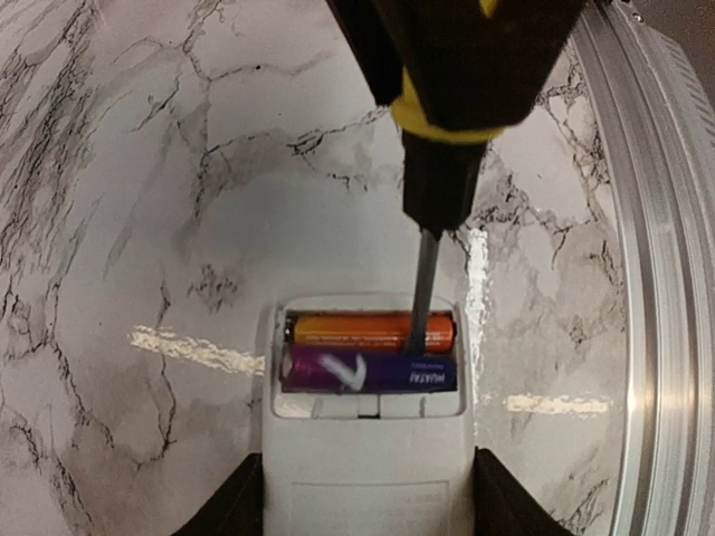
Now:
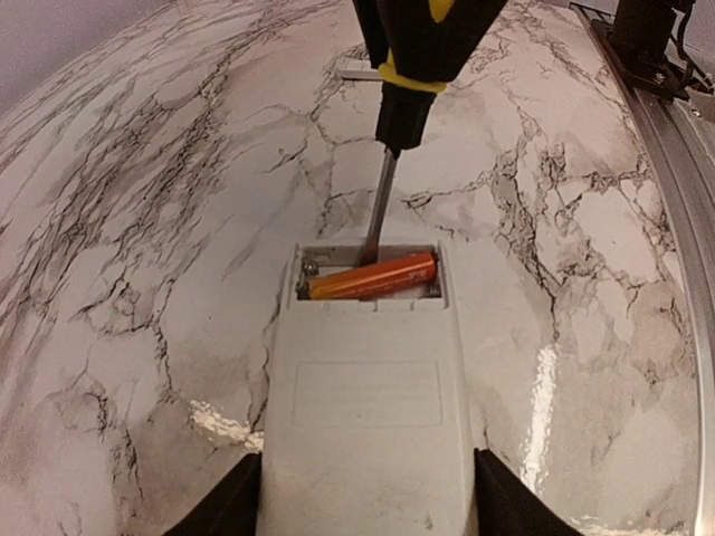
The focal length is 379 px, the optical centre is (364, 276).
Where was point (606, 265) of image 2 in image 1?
[529, 206]
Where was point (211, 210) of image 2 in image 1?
[82, 190]
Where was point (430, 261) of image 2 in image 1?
moved
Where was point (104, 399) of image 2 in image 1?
[28, 430]
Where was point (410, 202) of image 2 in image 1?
[297, 146]
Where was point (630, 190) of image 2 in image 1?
[560, 109]
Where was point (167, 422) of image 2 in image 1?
[89, 445]
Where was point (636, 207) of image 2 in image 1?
[566, 130]
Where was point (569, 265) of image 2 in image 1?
[486, 209]
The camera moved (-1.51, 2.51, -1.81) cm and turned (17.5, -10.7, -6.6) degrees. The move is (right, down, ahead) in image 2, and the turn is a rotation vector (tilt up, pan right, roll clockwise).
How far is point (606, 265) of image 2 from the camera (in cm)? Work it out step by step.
In image 1: (529, 206)
Lens distortion: too large to triangulate
Depth ≈ 13.5 cm
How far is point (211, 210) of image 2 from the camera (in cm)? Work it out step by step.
In image 1: (82, 190)
Lens distortion: too large to triangulate
Depth ≈ 16.2 cm
